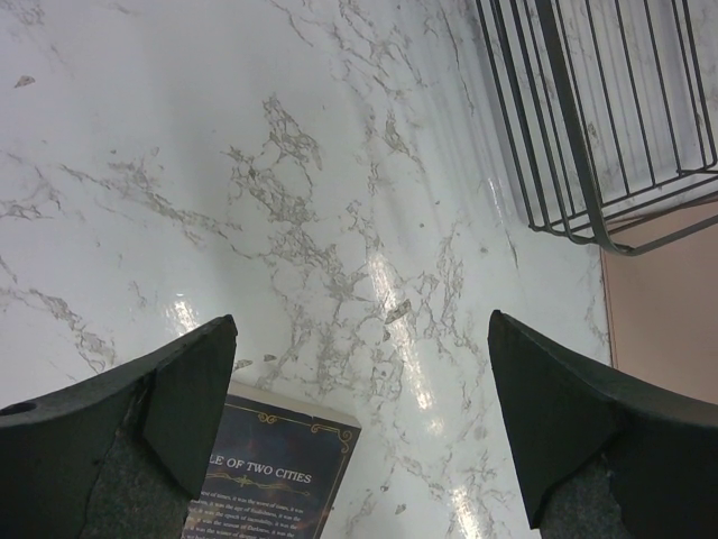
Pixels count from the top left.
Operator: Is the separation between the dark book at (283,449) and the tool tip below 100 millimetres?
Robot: no
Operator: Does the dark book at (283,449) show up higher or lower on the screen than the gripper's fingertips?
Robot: lower
